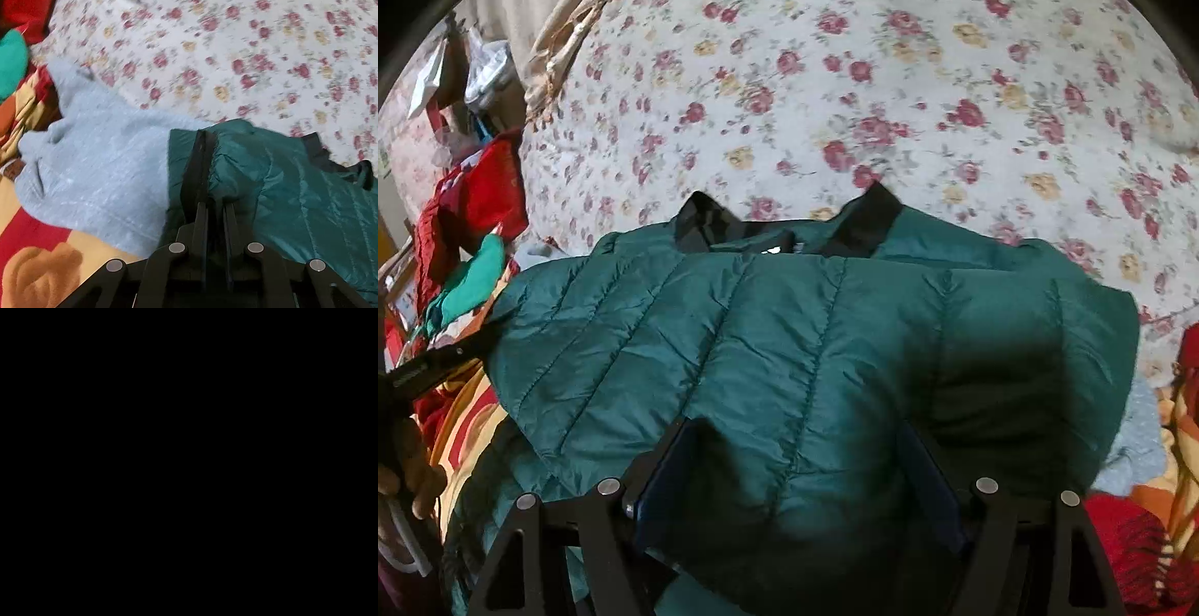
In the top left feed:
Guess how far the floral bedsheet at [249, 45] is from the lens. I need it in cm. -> Close to 28.8 centimetres.
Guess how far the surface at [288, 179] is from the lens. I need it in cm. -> Close to 17.6 centimetres.
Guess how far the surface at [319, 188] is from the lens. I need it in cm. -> Close to 18.6 centimetres.
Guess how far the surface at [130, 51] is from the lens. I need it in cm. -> Close to 31.8 centimetres.
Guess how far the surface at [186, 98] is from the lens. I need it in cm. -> Close to 30.9 centimetres.
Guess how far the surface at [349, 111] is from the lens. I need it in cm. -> Close to 26.9 centimetres.
